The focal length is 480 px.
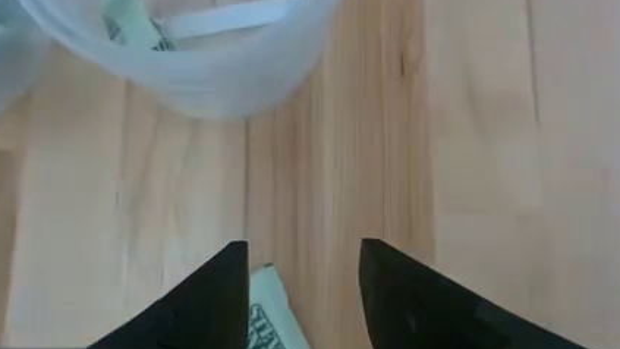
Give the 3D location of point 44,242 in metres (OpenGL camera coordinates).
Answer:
(-0.109, -0.028, -0.185)

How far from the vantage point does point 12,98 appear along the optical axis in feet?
0.634

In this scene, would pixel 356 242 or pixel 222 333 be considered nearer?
pixel 222 333

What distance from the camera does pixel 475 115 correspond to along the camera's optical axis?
20.0cm

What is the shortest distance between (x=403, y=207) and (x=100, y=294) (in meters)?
0.125

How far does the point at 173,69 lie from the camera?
0.383 ft

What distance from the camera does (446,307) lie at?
0.074 metres

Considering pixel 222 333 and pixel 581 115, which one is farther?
pixel 581 115

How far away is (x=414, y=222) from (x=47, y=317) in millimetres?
149

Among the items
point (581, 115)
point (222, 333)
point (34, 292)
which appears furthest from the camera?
point (581, 115)

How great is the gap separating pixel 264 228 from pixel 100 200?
0.227 feet

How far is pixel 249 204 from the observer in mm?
189

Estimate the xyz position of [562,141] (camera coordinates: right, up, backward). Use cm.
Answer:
(10.0, 1.3, -19.8)

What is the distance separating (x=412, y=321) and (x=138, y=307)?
5.27 inches

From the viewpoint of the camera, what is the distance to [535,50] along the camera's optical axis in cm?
20.7

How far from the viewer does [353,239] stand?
0.615ft

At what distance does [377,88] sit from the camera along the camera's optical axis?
0.201 metres

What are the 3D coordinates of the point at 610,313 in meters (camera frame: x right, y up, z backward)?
(0.110, -0.051, -0.184)

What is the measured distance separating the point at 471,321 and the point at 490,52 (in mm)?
163

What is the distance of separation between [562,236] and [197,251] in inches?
5.54

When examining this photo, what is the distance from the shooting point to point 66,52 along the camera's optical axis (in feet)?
0.666

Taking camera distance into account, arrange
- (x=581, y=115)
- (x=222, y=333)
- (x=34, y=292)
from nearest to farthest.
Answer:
(x=222, y=333) → (x=34, y=292) → (x=581, y=115)
